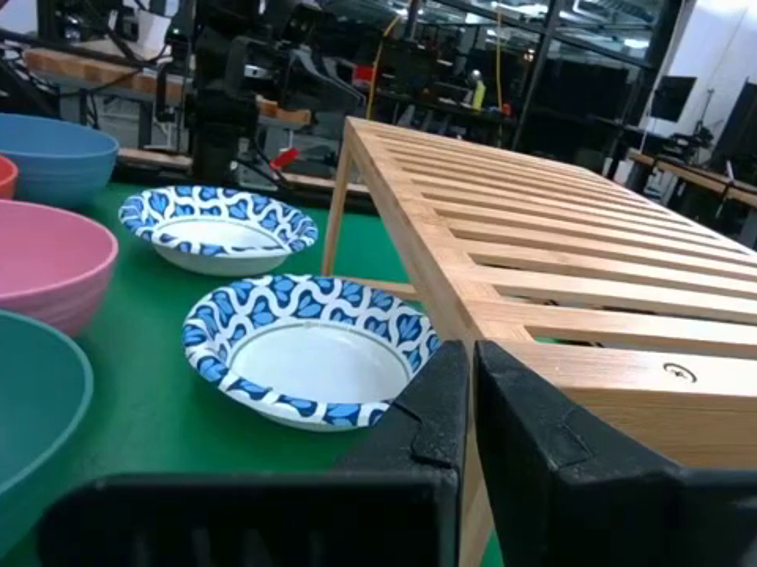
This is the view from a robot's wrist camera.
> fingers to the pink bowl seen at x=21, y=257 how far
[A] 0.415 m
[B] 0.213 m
A
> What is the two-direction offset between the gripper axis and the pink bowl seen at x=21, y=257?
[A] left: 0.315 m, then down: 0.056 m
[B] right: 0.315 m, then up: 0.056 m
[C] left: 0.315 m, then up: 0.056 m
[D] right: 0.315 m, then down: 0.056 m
A
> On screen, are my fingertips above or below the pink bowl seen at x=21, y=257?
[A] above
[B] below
B
